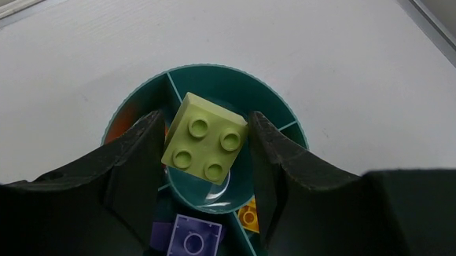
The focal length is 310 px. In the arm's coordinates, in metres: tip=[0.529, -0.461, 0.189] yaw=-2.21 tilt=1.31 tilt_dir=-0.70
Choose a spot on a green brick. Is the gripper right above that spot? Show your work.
Green brick: pixel (207, 134)
Spot straight below the gripper: (204, 117)
Gap right in the picture: about -0.001 m
Gap up in the picture: about -0.012 m
Picture right, in the arm's axes = (cos(yaw), sin(yaw)) = (cos(-2.21), sin(-2.21)) = (-0.597, -0.803)
Picture up, in the arm's axes = (-sin(yaw), cos(yaw)) = (0.803, -0.597)
Move = gap right * picture right + gap up * picture up = -0.001 * (-0.597, -0.803) + (-0.012) * (0.803, -0.597) = (-0.009, 0.008) m
Goal = tip + move = (0.529, -0.461) + (-0.009, 0.008) = (0.520, -0.453) m
Length of the move = sqrt((-0.009)^2 + 0.008^2) = 0.012 m
Lined up (within 0.02 m)? 0.012 < 0.02, so yes
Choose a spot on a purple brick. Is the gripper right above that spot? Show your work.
Purple brick: pixel (193, 249)
Spot straight below the gripper: (204, 117)
Gap right in the picture: about 0.006 m (measured in the arm's xy plane; from this camera angle, the point appears left of the landing spot)
Gap up in the picture: about -0.064 m
Picture right, in the arm's axes = (cos(yaw), sin(yaw)) = (cos(-2.21), sin(-2.21)) = (-0.597, -0.803)
Picture up, in the arm's axes = (-sin(yaw), cos(yaw)) = (0.803, -0.597)
Move = gap right * picture right + gap up * picture up = 0.006 * (-0.597, -0.803) + (-0.064) * (0.803, -0.597) = (-0.055, 0.033) m
Goal = tip + move = (0.529, -0.461) + (-0.055, 0.033) = (0.474, -0.428) m
Length of the move = sqrt((-0.055)^2 + 0.033^2) = 0.064 m
Lined up (within 0.02 m)? 0.064 >= 0.02, so no
